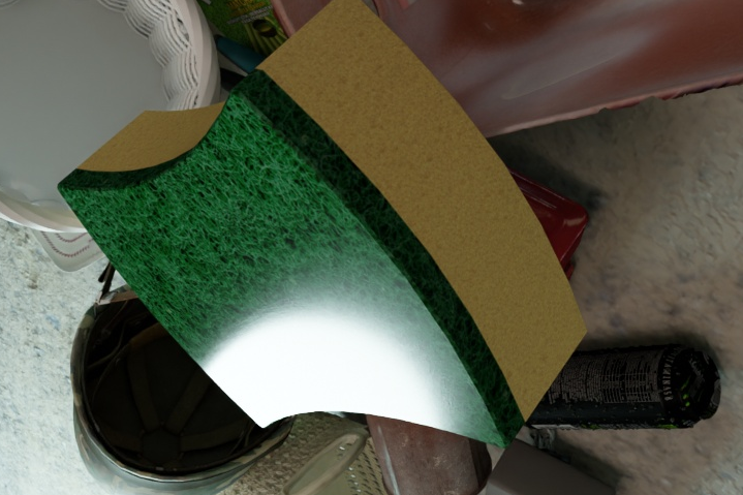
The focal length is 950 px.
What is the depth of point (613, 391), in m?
0.599
